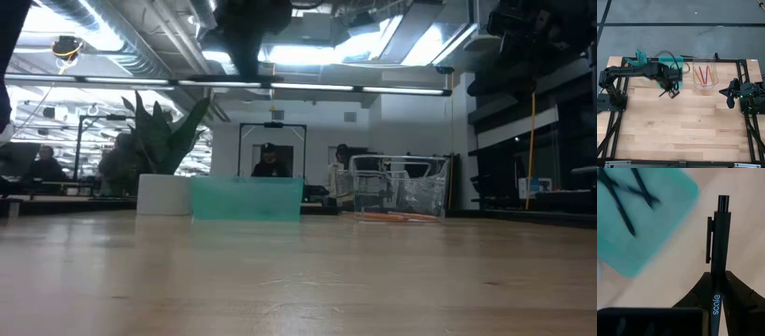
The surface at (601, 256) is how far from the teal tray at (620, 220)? ~8.3 cm
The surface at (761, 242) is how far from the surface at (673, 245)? ~17.9 cm
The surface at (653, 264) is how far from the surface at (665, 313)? ~28.8 cm
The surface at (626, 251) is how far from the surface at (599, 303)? ~13.0 cm
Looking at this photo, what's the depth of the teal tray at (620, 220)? 31.4 cm, roughly.
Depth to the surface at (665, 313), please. The surface at (665, 313) sits about 3.6 cm away.
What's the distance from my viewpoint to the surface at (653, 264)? 31.9 cm from the camera.
